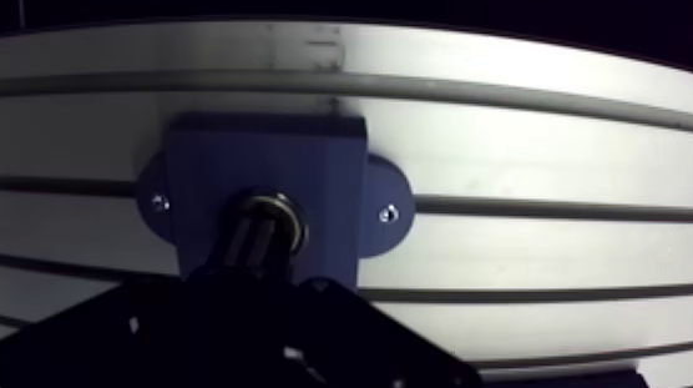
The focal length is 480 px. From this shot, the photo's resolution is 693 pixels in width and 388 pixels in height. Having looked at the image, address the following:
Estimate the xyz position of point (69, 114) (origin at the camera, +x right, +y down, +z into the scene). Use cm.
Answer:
(-12.3, -3.5, 18.4)

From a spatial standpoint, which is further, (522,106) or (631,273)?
(631,273)

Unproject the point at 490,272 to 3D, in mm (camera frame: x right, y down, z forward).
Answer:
(68, 37, 218)

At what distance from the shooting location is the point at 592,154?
0.19 metres

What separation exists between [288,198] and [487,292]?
0.392 feet

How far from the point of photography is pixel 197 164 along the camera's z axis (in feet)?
0.56

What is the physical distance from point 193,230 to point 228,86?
5.9 cm

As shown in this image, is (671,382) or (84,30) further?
(671,382)

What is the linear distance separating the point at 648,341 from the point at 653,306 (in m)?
0.03

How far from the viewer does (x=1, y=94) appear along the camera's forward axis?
0.18m

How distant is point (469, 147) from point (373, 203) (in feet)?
0.15

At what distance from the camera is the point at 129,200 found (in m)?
0.20

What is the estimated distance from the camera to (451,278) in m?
0.22

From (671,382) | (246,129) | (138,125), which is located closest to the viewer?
(246,129)

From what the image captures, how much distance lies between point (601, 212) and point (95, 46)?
242 mm

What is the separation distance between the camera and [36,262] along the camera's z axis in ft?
0.74

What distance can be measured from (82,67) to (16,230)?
4.10 inches

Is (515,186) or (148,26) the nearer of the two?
(148,26)

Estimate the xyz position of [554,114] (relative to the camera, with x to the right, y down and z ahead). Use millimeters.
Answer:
(87, -33, 185)

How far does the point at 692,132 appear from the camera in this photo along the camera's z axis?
186mm

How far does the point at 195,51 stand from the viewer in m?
0.17

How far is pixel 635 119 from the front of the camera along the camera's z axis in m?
0.19

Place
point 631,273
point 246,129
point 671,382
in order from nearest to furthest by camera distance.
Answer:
point 246,129, point 631,273, point 671,382
